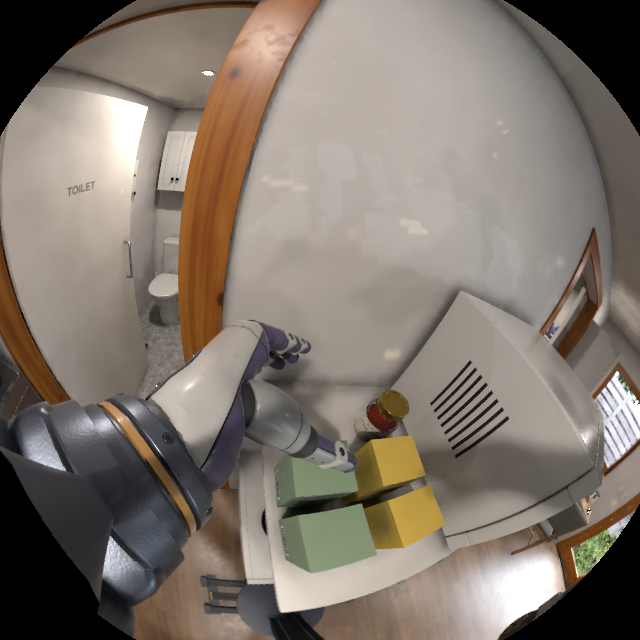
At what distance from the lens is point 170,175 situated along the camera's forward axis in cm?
144.5

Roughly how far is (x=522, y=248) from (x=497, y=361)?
292 mm

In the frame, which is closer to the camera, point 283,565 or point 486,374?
point 283,565

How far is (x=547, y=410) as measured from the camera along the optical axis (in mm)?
152

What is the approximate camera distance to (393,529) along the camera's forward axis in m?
0.16

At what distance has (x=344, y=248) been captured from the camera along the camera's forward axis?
28.8 cm

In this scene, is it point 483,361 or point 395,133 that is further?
point 483,361

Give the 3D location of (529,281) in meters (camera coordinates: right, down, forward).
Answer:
(0.537, -0.099, 0.384)

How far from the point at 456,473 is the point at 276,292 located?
0.41 metres

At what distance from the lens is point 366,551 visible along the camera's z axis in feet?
0.42

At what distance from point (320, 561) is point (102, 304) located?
4.779 ft

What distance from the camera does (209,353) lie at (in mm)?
95

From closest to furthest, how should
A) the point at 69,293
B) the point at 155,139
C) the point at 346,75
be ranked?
the point at 346,75, the point at 69,293, the point at 155,139

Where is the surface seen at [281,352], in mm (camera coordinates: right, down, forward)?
(-32, 27, 181)

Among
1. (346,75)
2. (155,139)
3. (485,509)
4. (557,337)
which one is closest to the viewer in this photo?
(346,75)

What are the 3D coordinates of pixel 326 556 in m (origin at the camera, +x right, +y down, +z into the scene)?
(0.006, 0.216, 0.120)

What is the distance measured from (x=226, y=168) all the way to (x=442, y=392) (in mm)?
459

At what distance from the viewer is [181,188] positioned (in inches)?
61.03

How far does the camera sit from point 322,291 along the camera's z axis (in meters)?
0.33

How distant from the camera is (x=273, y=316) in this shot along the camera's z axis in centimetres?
33.8

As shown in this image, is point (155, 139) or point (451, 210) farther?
point (155, 139)

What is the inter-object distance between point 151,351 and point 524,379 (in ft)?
7.93

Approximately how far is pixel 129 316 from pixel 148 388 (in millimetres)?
650
